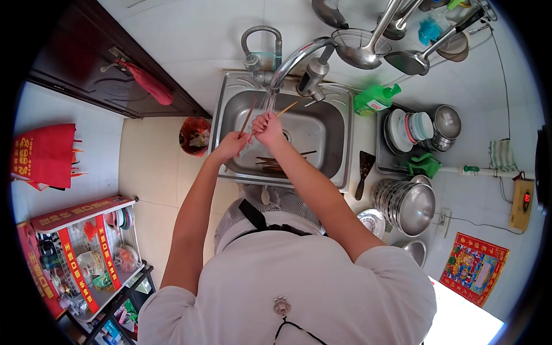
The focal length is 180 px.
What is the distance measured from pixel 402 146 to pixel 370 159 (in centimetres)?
16.9

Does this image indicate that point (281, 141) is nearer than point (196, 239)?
No

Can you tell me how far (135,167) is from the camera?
4.133ft

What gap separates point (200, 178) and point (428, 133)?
0.849 meters

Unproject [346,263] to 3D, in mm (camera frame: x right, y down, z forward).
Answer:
(89, 126, 205)

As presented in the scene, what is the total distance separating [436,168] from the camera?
2.115 ft

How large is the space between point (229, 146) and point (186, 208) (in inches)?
7.05

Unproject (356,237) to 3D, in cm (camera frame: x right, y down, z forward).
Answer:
(12.7, 11.2, 26.4)

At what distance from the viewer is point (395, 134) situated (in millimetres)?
628

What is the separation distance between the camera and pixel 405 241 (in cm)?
65.8

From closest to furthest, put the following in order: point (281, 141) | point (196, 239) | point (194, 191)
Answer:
point (196, 239), point (194, 191), point (281, 141)

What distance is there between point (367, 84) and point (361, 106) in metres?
0.093

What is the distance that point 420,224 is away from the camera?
1.403 feet

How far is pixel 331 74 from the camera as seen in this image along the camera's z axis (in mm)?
597

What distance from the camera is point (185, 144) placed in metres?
1.097

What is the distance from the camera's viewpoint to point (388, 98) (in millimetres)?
494

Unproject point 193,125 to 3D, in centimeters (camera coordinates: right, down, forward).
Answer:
(-62.2, -32.5, 112.5)

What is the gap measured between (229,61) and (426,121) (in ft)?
2.682

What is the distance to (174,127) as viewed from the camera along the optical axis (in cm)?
126.8

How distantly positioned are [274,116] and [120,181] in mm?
1816

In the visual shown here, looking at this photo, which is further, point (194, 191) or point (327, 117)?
point (327, 117)

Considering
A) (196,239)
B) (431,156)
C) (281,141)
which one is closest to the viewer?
(196,239)
